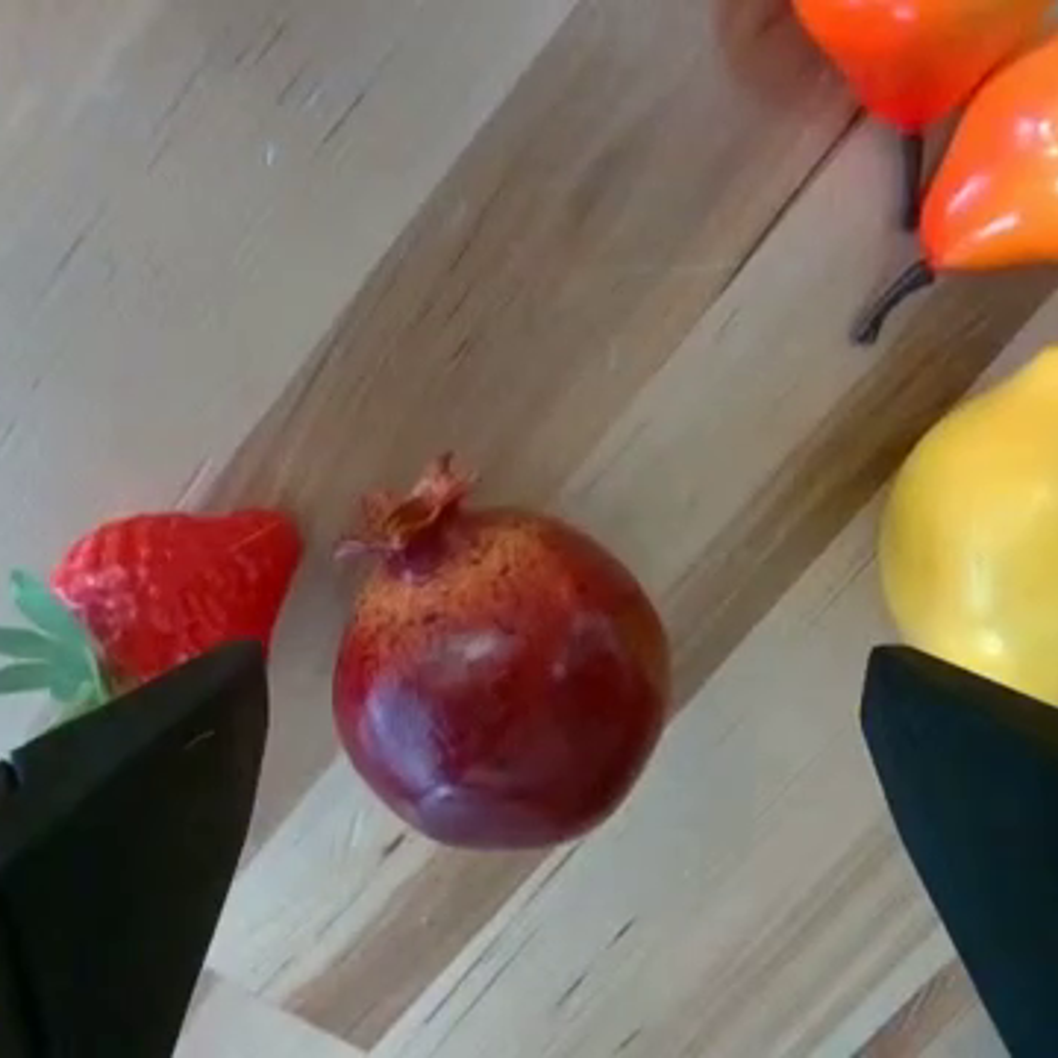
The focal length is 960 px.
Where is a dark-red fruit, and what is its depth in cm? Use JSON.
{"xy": [498, 674], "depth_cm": 11.7}
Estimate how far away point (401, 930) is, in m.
0.18
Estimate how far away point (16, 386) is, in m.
0.14
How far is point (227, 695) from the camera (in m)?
0.10
